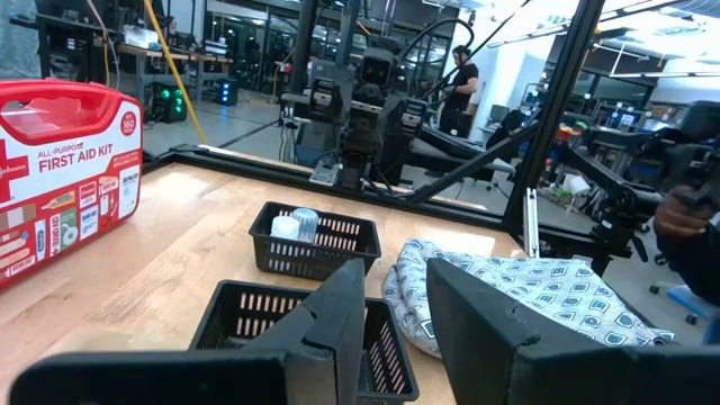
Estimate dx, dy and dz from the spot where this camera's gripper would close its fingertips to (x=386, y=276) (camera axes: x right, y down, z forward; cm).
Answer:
(2.2, 7.7, 39.3)

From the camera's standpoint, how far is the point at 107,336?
0.306m

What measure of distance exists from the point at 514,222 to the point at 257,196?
54.1 centimetres

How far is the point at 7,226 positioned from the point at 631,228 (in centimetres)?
104.4

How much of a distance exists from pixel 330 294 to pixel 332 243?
0.452 meters

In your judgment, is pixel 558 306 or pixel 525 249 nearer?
pixel 558 306

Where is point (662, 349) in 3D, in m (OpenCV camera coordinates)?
(0.030, 0.014, 0.036)

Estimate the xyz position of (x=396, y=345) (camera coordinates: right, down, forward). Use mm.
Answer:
(28, 115, 300)

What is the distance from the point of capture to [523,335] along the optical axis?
6.1 cm

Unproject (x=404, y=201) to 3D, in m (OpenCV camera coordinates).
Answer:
(0.090, -0.009, 0.796)

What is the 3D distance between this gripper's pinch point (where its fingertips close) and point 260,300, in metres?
0.246

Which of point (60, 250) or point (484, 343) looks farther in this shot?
point (60, 250)

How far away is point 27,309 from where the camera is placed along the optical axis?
12.36 inches

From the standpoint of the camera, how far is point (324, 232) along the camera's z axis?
52.6cm

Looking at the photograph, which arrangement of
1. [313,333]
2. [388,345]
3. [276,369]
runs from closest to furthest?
[276,369]
[313,333]
[388,345]

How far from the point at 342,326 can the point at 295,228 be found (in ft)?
1.276

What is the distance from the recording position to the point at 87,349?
11.45 inches

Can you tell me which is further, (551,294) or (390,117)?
(390,117)

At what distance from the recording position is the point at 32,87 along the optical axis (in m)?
0.320

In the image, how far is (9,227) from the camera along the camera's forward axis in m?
0.306

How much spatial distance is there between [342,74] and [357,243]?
0.268 metres

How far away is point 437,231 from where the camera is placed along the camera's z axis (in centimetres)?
71.3

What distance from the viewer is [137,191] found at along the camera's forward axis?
19.20 inches

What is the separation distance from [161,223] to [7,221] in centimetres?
20.3

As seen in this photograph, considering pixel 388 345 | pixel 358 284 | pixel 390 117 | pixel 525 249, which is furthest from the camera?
pixel 525 249

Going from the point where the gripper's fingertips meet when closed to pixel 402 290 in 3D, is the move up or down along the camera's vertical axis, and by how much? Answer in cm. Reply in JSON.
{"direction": "down", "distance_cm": 7.5}

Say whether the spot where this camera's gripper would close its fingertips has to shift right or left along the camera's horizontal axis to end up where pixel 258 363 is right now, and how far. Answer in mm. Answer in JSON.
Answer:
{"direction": "left", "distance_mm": 20}
